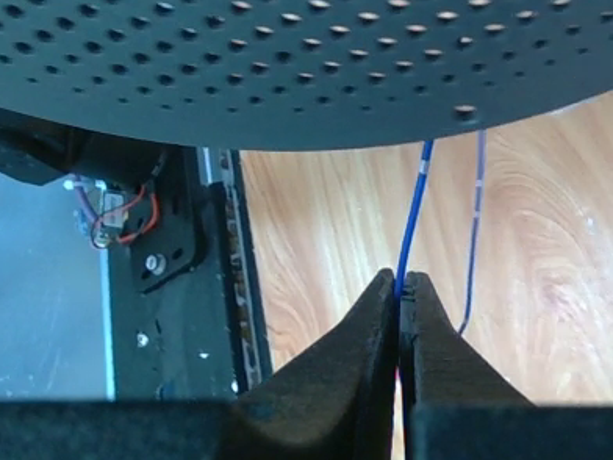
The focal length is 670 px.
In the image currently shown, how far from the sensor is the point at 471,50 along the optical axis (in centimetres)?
8.2

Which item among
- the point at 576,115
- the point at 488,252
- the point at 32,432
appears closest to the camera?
the point at 32,432

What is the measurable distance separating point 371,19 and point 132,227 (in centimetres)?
44.2

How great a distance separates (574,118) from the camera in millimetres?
278

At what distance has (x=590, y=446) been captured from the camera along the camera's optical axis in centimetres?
3.1

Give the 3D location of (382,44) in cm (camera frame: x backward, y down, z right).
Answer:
(-8.4, -2.3, 1.0)

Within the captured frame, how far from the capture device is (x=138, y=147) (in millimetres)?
476

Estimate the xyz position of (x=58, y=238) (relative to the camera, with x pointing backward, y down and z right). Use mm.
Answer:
(-596, 6, -197)

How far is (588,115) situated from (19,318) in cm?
51.1

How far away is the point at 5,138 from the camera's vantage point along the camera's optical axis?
0.406 metres

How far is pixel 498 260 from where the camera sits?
0.295m

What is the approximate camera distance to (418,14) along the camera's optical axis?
0.078m

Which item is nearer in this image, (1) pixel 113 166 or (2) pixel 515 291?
(2) pixel 515 291

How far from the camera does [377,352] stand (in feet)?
0.318

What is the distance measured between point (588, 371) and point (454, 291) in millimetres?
72

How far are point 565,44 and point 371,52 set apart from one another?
24mm

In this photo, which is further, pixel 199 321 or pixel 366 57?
pixel 199 321

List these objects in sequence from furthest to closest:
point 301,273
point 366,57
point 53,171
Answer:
point 53,171
point 301,273
point 366,57

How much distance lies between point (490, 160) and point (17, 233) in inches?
19.06

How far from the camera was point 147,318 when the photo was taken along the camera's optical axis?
479 mm

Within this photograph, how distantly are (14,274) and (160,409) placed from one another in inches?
25.71

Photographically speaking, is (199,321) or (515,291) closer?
(515,291)

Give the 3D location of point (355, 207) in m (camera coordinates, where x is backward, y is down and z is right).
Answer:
(-0.364, -0.012, 0.028)
